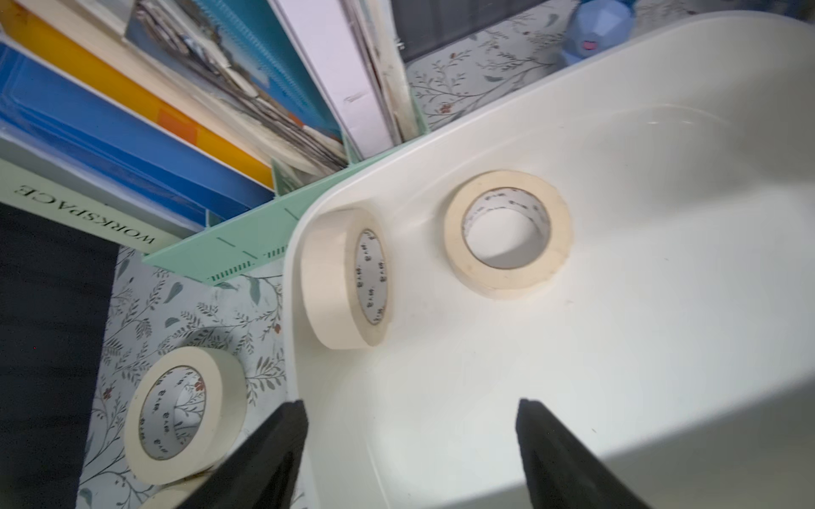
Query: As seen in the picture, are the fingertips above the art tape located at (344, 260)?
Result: No.
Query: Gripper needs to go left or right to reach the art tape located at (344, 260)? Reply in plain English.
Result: To reach the art tape located at (344, 260), the hand has to go left.
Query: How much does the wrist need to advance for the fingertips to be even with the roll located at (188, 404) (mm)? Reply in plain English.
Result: For the fingertips to be even with the roll located at (188, 404), the arm must advance 157 mm.
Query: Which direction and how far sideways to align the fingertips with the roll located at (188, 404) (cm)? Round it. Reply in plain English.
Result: The left/right displacement of the roll located at (188, 404) relative to the tool tip is 25 cm left.
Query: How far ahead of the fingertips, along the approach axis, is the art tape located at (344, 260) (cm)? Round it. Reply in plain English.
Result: The remaining forward travel before the fingers are even with the art tape located at (344, 260) is 12 cm.
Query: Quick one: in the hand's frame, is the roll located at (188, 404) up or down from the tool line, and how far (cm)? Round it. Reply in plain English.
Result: The TCP, moving up or down in the gripper's frame to center on the roll located at (188, 404), needs to go 20 cm down.
